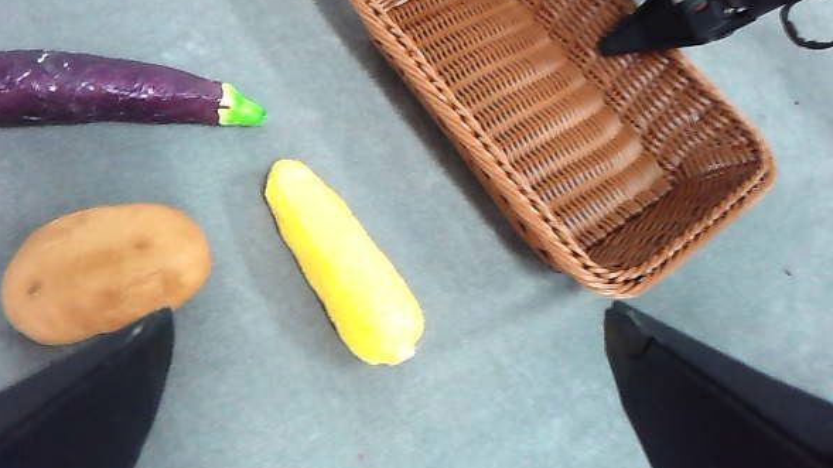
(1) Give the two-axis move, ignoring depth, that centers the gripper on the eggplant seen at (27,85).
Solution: left: 0.195m, up: 0.006m
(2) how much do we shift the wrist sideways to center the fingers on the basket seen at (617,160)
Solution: right: 0.166m
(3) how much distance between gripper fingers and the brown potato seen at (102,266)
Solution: 0.206m
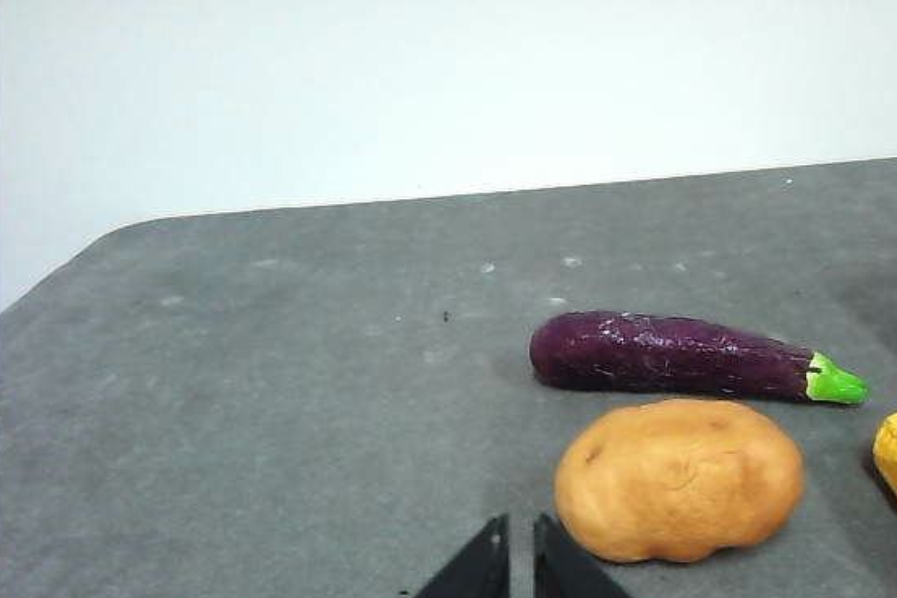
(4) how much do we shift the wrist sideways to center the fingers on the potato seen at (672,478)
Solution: right: 0.055m
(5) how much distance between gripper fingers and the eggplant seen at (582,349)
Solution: 0.262m
